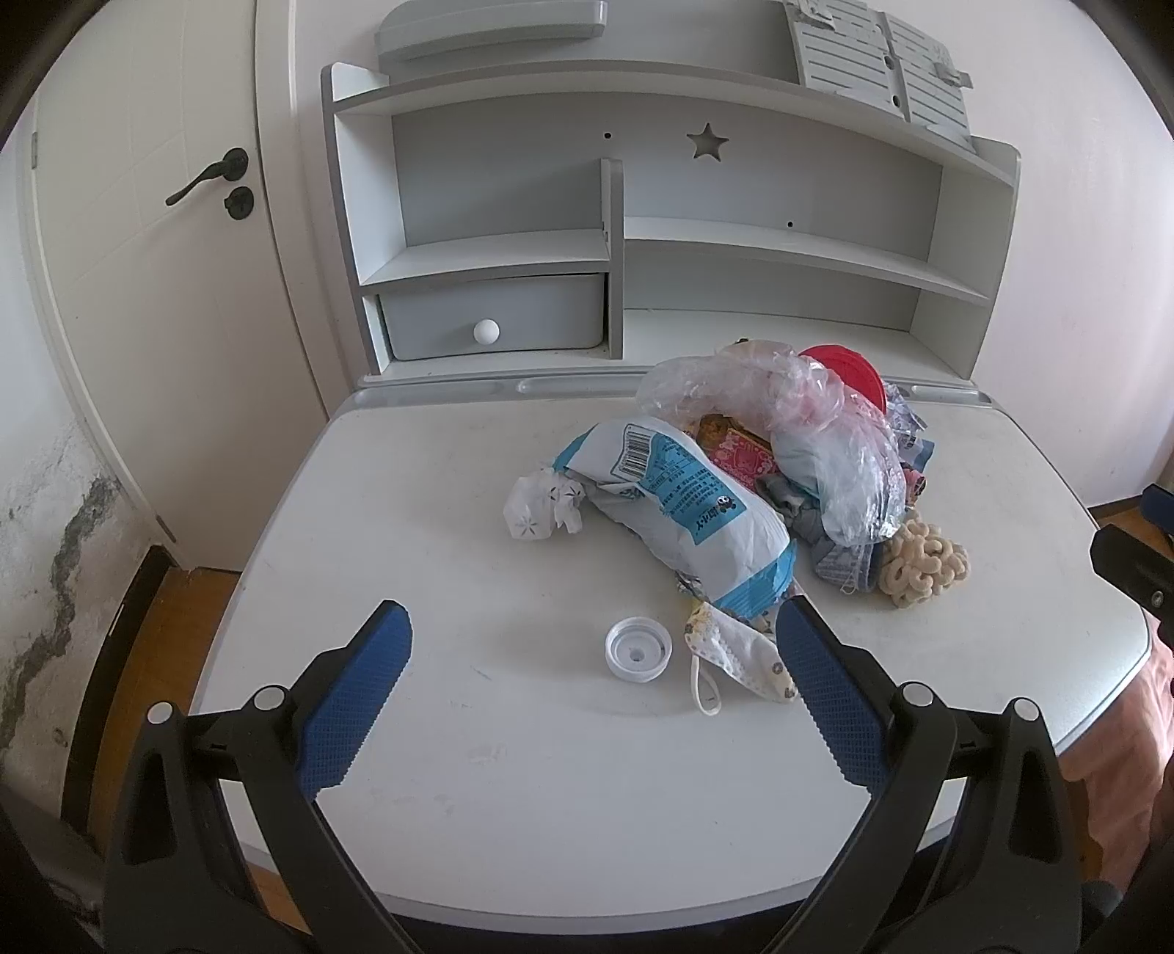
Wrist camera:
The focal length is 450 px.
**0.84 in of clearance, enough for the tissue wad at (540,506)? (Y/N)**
N

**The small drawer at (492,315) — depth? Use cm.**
42.4 cm

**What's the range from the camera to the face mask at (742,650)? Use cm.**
19.0 cm

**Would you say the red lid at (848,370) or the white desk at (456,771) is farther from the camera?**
the red lid

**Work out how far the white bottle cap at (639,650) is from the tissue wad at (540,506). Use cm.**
9.7 cm

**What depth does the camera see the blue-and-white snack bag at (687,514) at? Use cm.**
21.8 cm

